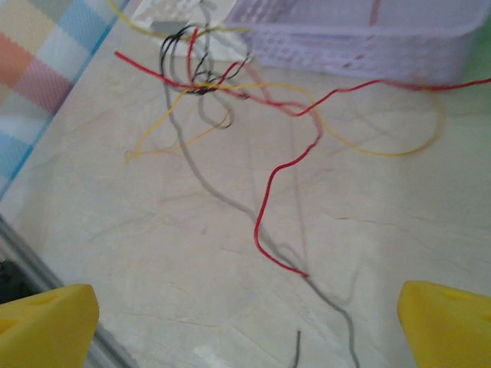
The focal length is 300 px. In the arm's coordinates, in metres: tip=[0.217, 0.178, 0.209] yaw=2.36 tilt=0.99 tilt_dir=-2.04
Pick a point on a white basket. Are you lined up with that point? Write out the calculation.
White basket: at (416, 41)
Going straight down, the gripper lands at: (346, 321)
Gap right in the picture: about 0.099 m
Gap up in the picture: about 0.203 m
Picture right, in the arm's axes = (cos(yaw), sin(yaw)) = (cos(2.36), sin(2.36)) = (-0.710, 0.704)
Picture up, in the arm's axes = (-sin(yaw), cos(yaw)) = (-0.704, -0.710)
Move = gap right * picture right + gap up * picture up = 0.099 * (-0.710, 0.704) + 0.203 * (-0.704, -0.710) = (-0.213, -0.074) m
New position = tip + move = (0.217, 0.178) + (-0.213, -0.074) = (0.004, 0.104) m
Distance to move = sqrt((-0.213)^2 + (-0.074)^2) = 0.225 m
Lined up (within 0.02 m)? 0.225 >= 0.02, so no
